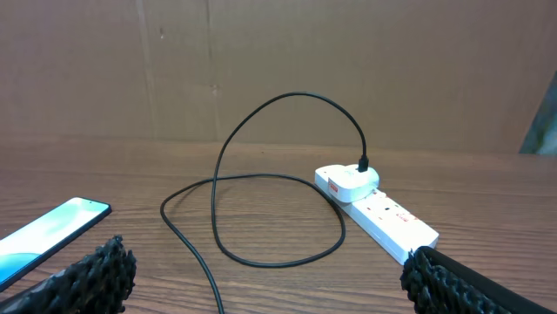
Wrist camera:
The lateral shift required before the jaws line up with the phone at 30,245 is 29.7 cm to the left.
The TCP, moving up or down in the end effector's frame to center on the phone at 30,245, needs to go 16.6 cm down.
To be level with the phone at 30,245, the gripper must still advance 18.7 cm.
